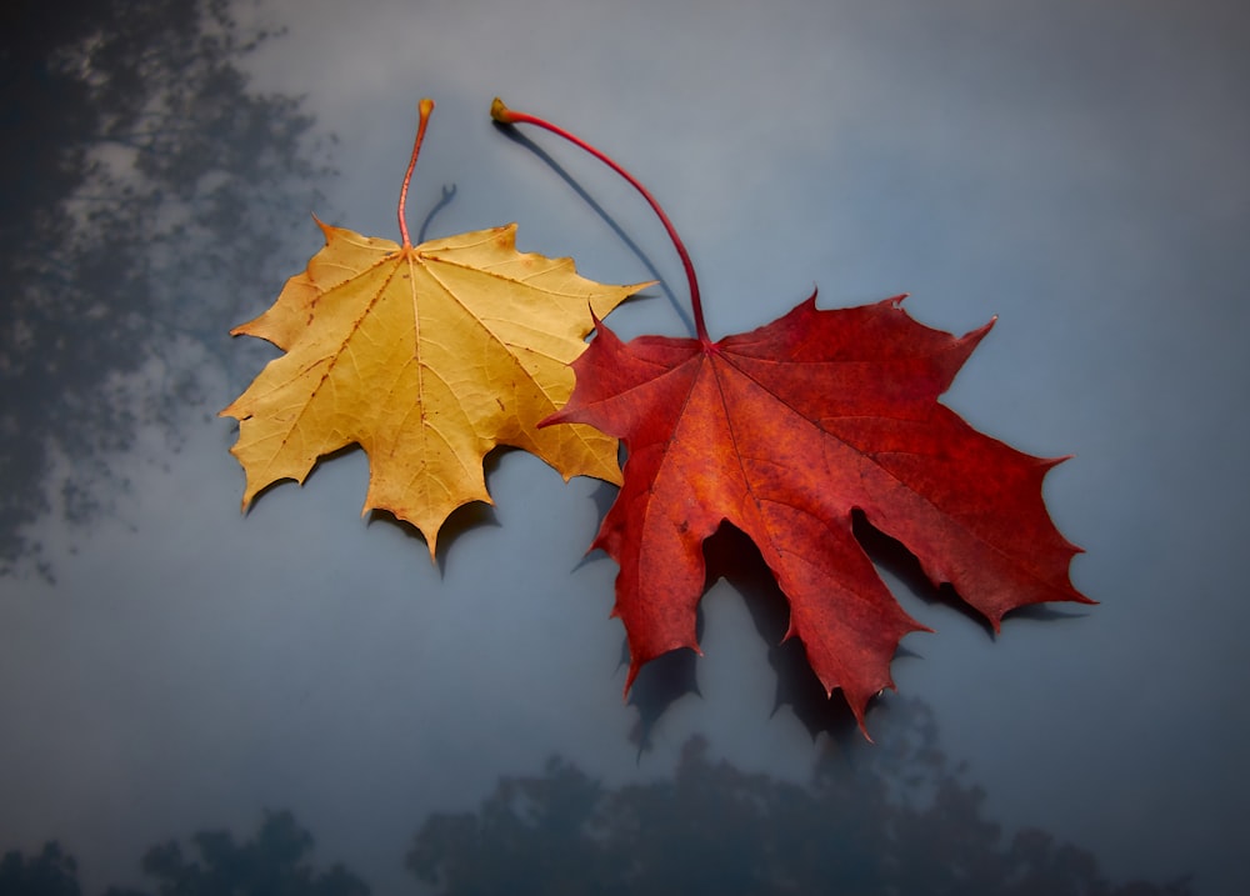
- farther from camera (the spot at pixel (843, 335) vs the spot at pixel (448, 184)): The spot at pixel (448, 184).
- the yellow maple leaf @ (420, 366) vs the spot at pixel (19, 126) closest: The yellow maple leaf @ (420, 366).
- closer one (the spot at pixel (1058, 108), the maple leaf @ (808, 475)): The maple leaf @ (808, 475).
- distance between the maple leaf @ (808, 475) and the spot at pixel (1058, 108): 14.7cm.
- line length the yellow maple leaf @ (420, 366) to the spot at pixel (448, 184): 6.9cm.
